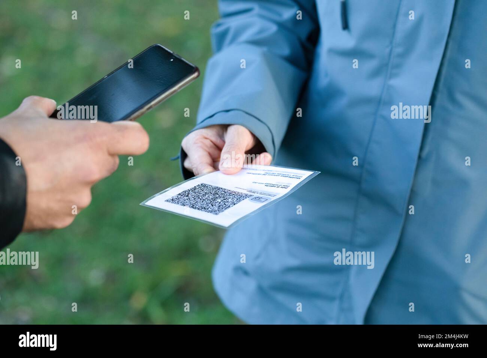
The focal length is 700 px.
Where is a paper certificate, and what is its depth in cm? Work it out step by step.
Position in the image: (229, 193)
Opposite edges: (141, 204), (318, 172)
Span in pixels = sqrt((318 - 141)^2 + (204 - 172)^2) = 180 px
True span: about 14.8 cm
Distance from the camera = focal length * true span / span in pixels = 700 * 14.8 / 180 = 57.6 cm
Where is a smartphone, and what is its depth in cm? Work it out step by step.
Position in the image: (131, 88)
Opposite edges: (53, 117), (191, 63)
Span in pixels = sqrt((191 - 53)^2 + (117 - 63)^2) = 148 px
True span: about 12.4 cm
Distance from the camera = focal length * true span / span in pixels = 700 * 12.4 / 148 = 58.6 cm
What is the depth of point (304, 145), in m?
0.673
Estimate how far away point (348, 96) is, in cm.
61.8
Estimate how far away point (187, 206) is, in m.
0.558
